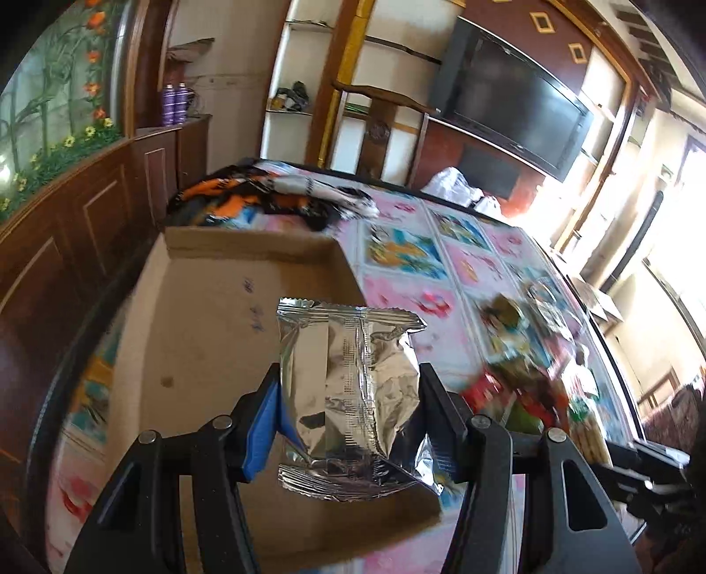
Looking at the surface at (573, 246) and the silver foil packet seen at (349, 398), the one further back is the surface at (573, 246).
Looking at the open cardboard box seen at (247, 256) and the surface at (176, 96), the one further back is the surface at (176, 96).
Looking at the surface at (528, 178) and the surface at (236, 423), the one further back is the surface at (528, 178).
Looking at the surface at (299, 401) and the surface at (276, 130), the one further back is the surface at (276, 130).
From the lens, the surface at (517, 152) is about 52 inches away.
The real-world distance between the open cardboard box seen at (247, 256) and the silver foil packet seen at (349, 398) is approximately 10 inches.
